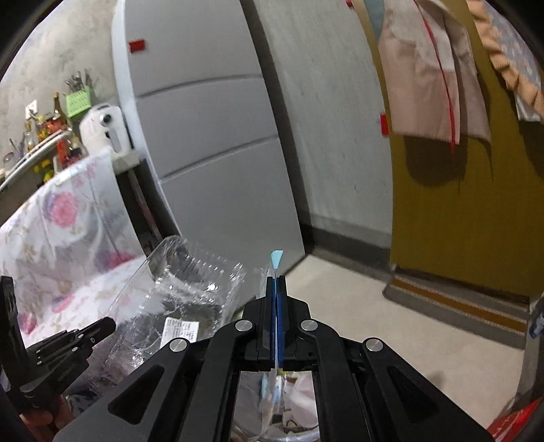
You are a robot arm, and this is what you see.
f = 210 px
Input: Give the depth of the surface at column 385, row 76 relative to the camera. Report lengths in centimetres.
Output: 35.9
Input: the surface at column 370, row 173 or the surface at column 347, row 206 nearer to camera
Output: surface at column 370, row 173
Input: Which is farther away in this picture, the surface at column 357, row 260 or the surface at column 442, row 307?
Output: surface at column 357, row 260
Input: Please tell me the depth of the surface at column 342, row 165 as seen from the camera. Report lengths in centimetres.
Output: 76.0
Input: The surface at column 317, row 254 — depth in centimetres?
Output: 106.3
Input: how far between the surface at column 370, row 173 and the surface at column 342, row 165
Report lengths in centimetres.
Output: 12.1
